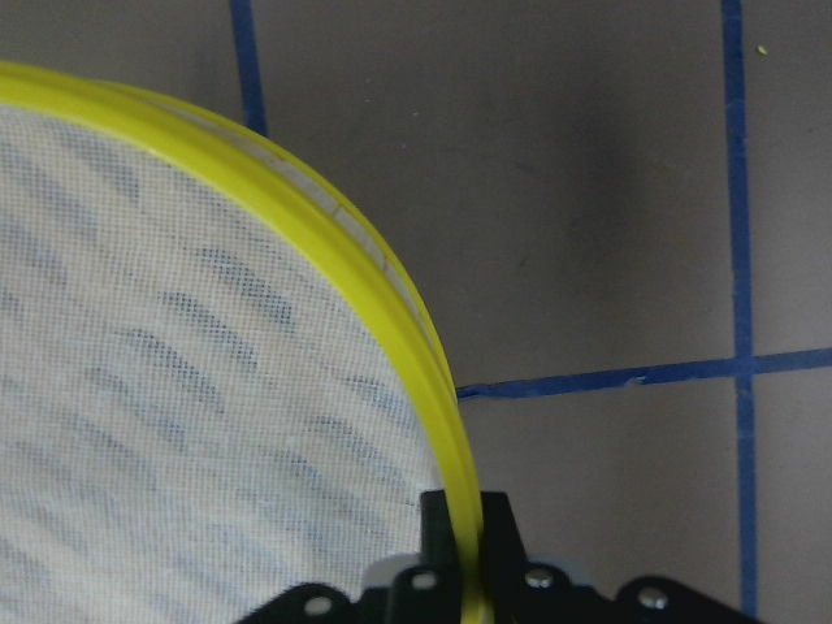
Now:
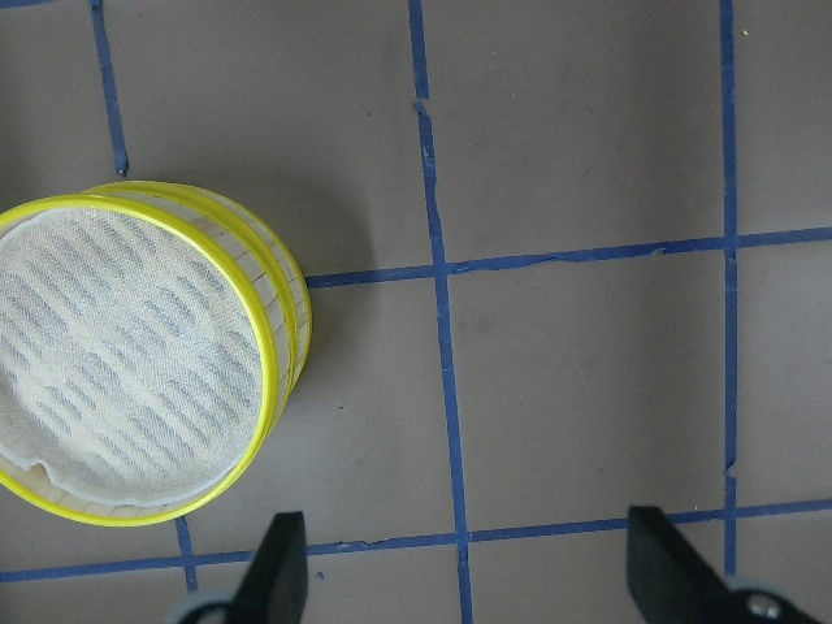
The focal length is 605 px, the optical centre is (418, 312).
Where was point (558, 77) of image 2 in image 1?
[474, 118]
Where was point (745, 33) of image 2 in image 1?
[763, 49]
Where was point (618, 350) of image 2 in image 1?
[576, 526]
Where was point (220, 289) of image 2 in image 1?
out of view
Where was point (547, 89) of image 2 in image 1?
[458, 136]
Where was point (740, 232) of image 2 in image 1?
[757, 350]
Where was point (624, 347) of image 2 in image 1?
[586, 522]
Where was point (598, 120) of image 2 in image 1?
[538, 184]
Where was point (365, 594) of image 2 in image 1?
out of view
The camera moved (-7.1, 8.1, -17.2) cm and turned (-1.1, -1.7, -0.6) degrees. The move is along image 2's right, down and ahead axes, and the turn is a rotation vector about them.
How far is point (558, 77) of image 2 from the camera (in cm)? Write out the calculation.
Same point in image 1: (474, 118)
Lens distortion: small
With the camera's turn undone = (474, 118) rotated by (1.1, 1.7, 0.6) degrees = (495, 105)
Parallax in x = 495 - 558 = -63 px
Pixels from centre = 495 - 418 = 77 px
Depth = (focal length · move right - pixels from centre · move ahead) / parallax = (605 · (-7.1) - 77 · (-17.2)) / (-63) = (-4295.5 - (-1324.4)) / (-63) = -2971.1 / (-63) = 47.2 cm
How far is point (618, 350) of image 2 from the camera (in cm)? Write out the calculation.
Same point in image 1: (576, 526)
Lens distortion: small
With the camera's turn undone = (576, 526) rotated by (1.1, 1.7, 0.6) degrees = (592, 516)
Parallax in y = 516 - 350 = 166 px
Pixels from centre = 516 - 312 = 204 px
Depth = (focal length · move down - pixels from centre · move ahead) / parallax = (605 · 8.1 - 204 · (-17.2)) / 166 = (4900.5 - (-3508.8)) / 166 = 8409.3 / 166 = 50.7 cm
